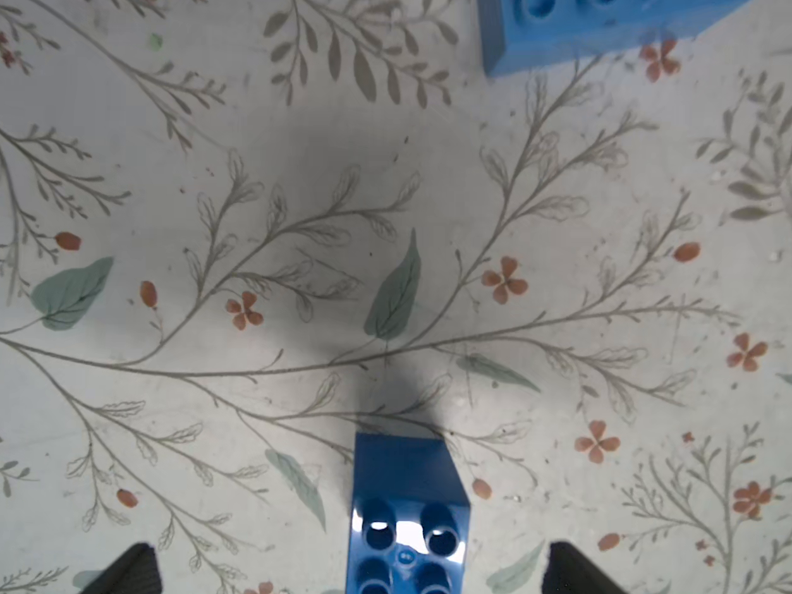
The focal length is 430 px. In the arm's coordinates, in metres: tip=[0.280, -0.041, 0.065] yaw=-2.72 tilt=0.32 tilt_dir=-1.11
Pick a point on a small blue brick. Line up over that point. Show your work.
Small blue brick: pixel (408, 528)
Where the gripper would land: (348, 512)
Gap right in the picture ≈ 0.016 m
Gap up in the picture ≈ -0.004 m
Picture right, in the arm's axes = (cos(yaw), sin(yaw)) = (cos(-2.72), sin(-2.72)) = (-0.912, -0.409)
Picture up, in the arm's axes = (-sin(yaw), cos(yaw)) = (0.409, -0.912)
Move = gap right × picture right + gap up × picture up = 0.016 × (-0.912, -0.409) + (-0.004) × (0.409, -0.912) = (-0.016, -0.003) m
Goal = tip + move = (0.280, -0.041) + (-0.016, -0.003) = (0.264, -0.044) m
Distance to move = √((-0.016)² + (-0.003)²) = 0.016 m
Lined up before the move (within 0.02 m)? 0.016 < 0.02, so yes
